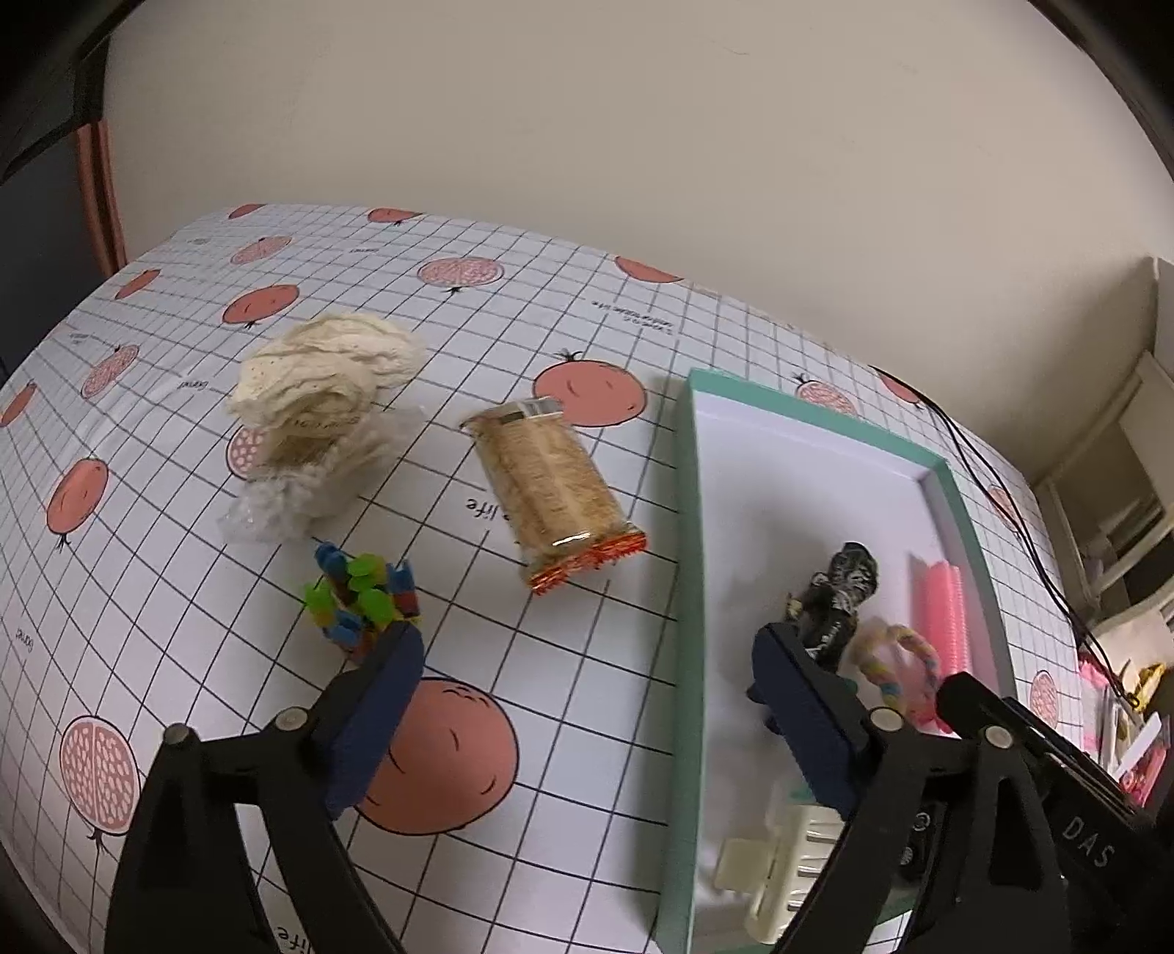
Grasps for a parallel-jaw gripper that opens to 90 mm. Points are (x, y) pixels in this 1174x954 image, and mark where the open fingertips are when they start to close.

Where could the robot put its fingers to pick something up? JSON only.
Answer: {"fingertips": [[470, 499], [605, 467]]}

